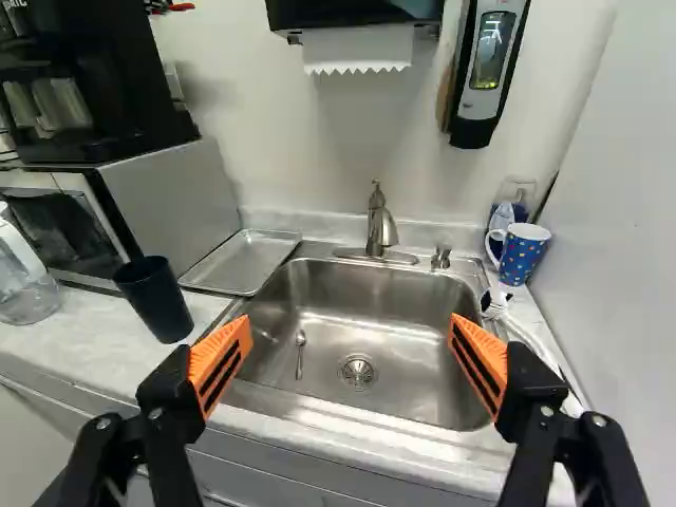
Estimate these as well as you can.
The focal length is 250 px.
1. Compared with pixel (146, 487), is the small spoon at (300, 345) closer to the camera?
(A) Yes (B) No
A
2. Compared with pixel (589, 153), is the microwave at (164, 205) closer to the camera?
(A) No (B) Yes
A
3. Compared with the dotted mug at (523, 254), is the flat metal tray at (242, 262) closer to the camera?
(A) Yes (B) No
B
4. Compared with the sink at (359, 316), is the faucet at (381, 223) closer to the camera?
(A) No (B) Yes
B
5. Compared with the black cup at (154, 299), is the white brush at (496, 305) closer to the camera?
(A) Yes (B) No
B
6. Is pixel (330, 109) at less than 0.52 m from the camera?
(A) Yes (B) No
B
